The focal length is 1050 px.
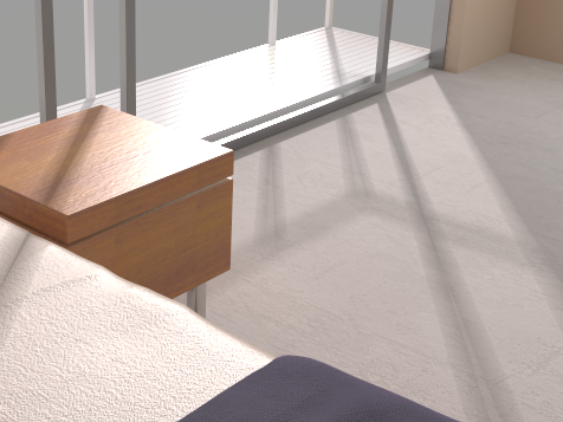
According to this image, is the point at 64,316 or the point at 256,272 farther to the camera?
the point at 256,272

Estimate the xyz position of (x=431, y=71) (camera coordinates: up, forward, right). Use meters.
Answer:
(0.75, 5.71, 0.80)

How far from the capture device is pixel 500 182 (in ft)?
14.2

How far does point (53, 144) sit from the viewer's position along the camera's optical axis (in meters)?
2.96

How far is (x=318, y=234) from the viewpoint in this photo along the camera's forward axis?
381 cm

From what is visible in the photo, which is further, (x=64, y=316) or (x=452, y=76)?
(x=452, y=76)

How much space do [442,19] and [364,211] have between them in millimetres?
1985

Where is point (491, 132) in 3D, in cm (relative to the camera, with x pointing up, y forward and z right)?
(36, 487, 95)

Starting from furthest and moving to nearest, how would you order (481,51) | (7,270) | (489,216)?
1. (481,51)
2. (489,216)
3. (7,270)

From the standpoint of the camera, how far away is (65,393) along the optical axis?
1.86 m

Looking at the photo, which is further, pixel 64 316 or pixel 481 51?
pixel 481 51

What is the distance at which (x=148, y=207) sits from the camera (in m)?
2.77

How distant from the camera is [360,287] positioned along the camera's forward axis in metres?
3.47

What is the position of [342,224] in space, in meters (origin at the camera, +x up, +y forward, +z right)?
(-0.05, 3.91, 0.22)

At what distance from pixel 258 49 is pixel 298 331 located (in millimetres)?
2787

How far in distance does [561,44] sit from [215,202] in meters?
3.49

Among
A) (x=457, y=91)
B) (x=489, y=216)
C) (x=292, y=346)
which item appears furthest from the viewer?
(x=457, y=91)

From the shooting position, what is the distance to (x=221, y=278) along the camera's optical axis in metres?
3.47

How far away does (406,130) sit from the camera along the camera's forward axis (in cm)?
485

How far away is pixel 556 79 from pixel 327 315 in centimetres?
289

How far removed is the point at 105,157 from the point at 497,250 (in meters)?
1.55

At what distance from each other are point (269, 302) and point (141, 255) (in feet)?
2.16

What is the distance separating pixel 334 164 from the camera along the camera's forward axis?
174 inches
